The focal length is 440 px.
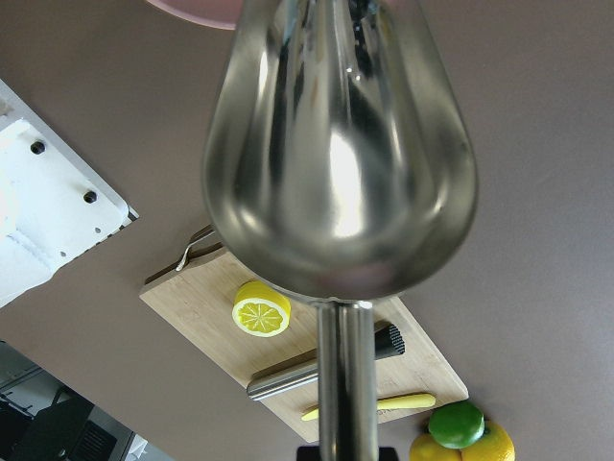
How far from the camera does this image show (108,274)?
0.497 m

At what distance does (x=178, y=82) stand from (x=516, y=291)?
37.7cm

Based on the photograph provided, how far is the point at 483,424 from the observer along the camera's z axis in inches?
20.81

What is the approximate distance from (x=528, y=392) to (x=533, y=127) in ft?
1.143

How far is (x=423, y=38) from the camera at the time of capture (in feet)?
0.485

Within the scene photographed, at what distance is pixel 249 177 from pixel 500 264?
0.363 metres

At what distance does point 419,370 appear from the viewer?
512mm

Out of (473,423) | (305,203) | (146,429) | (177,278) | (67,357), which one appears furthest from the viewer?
(146,429)

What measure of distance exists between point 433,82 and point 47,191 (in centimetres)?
40.1

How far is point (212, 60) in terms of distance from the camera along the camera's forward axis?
1.143 ft

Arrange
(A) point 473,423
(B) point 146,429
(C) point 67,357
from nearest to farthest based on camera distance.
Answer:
1. (A) point 473,423
2. (C) point 67,357
3. (B) point 146,429

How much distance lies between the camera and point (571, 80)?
329mm

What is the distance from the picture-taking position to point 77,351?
58.4cm

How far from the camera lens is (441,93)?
147 mm

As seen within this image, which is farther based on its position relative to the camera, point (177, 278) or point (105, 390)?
point (105, 390)

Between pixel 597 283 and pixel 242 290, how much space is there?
1.156 ft

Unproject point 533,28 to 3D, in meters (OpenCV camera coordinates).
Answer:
(0.159, -0.141, 0.312)

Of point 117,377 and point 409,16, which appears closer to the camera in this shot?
point 409,16

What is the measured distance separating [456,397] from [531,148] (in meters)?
0.319

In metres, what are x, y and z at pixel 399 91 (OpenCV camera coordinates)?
(0.028, -0.042, 0.135)

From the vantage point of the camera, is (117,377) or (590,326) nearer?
(590,326)

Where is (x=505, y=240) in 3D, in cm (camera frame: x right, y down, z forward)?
(18.5, 1.1, 41.7)

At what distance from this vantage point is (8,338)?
1.908 feet
